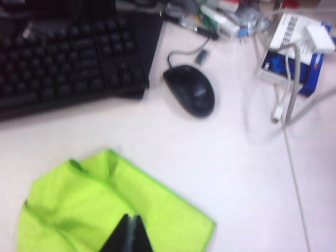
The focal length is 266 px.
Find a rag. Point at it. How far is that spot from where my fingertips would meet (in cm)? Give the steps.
Where the fingertips would meet: pixel (131, 218), depth ≈ 9.5 cm
Rag: pixel (106, 205), depth ≈ 33.0 cm
Ahead = object depth - fingertip depth = 33.0 - 9.5 = 23.5 cm
Right of the fingertips ≈ -5.4 cm
Down from the fingertips ≈ 7.8 cm
Total distance = sqrt(ahead^2 + right^2 + down^2) = sqrt(23.5^2 + (-5.4)^2 + 7.8^2) = 25.3 cm
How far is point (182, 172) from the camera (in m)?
0.39
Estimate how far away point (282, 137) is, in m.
0.42
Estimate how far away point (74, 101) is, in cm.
40.5
